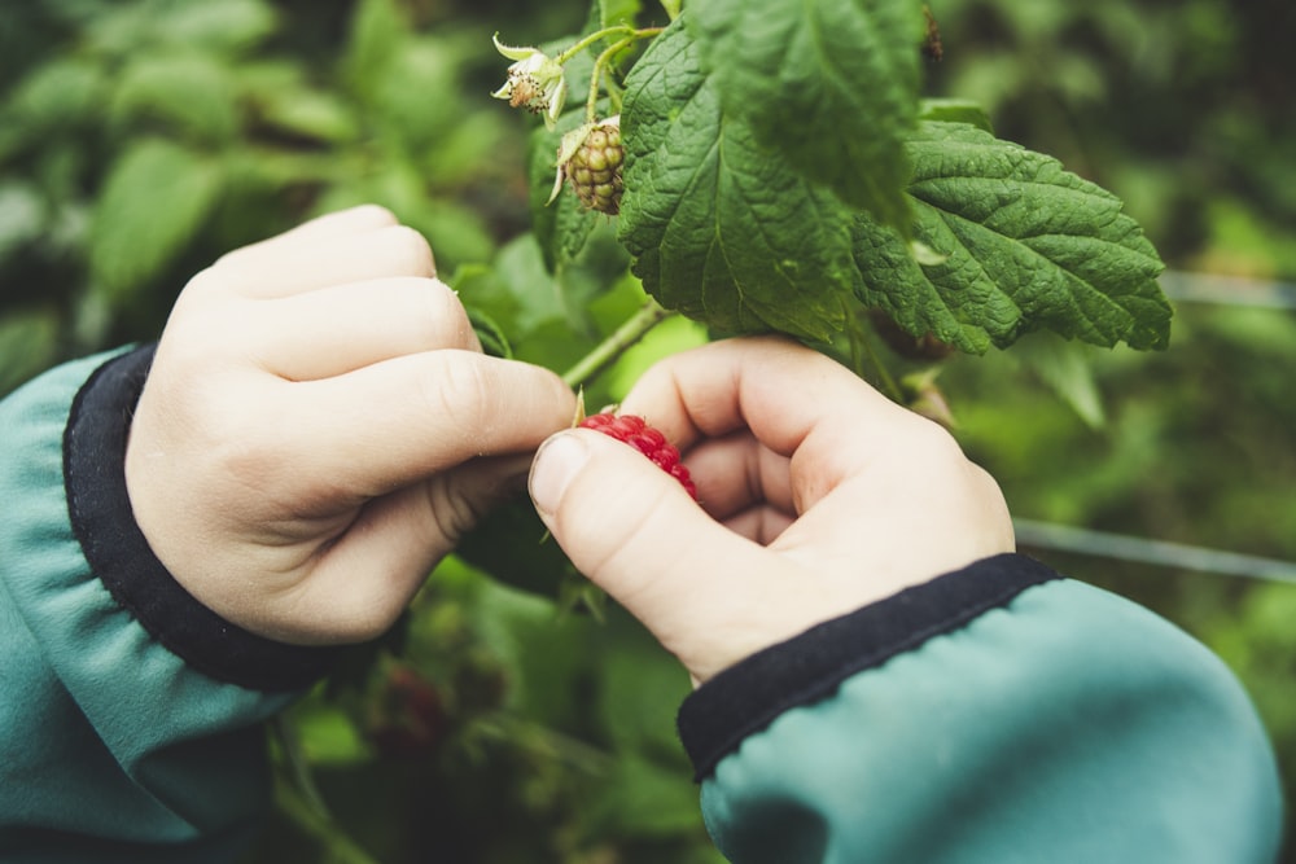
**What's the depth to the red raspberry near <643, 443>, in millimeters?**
around 239 mm

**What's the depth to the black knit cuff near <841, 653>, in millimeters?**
around 210 mm

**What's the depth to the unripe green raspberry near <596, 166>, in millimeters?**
around 237 mm

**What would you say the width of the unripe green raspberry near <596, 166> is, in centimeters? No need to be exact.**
around 1 cm

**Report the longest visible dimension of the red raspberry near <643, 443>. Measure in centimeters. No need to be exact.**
around 2 cm

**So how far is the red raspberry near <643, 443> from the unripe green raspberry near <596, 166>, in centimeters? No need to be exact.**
around 5 cm

